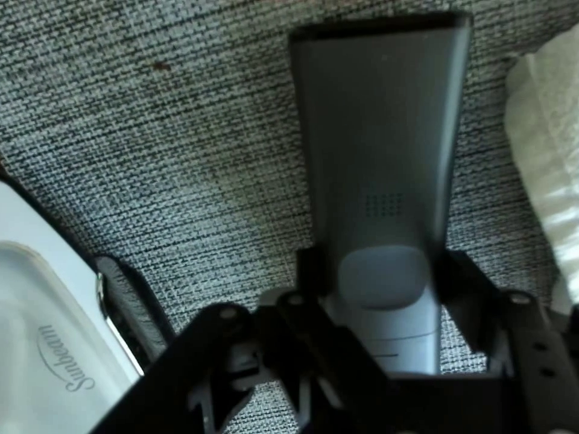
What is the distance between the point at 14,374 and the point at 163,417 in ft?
0.338

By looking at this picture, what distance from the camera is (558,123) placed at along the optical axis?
131 millimetres

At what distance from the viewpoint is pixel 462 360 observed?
20.4cm

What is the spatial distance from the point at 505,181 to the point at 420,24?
80mm

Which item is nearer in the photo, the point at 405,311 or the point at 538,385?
the point at 538,385

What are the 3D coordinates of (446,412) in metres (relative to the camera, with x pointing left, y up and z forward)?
(-0.030, -0.038, 0.084)

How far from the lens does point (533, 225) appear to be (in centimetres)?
17.3

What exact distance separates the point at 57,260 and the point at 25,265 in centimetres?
1.3

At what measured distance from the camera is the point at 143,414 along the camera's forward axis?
8.4 cm

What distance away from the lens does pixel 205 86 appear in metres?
0.155

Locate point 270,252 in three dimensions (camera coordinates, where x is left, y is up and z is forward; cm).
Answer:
(0.8, -1.5, 18.3)

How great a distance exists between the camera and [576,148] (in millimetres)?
129

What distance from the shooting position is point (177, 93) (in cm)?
15.6

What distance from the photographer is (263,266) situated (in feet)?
0.610

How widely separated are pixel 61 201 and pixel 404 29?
0.140m

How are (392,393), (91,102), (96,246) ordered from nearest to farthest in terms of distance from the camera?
(392,393) → (91,102) → (96,246)

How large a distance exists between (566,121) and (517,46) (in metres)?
0.033

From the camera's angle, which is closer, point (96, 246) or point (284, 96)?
point (284, 96)

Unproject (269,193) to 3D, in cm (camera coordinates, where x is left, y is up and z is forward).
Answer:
(0.8, 0.9, 17.2)

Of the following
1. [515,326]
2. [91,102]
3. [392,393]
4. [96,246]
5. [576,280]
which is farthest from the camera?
[96,246]

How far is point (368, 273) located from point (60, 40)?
129mm

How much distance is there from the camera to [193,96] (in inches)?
6.16

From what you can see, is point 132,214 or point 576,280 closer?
point 576,280
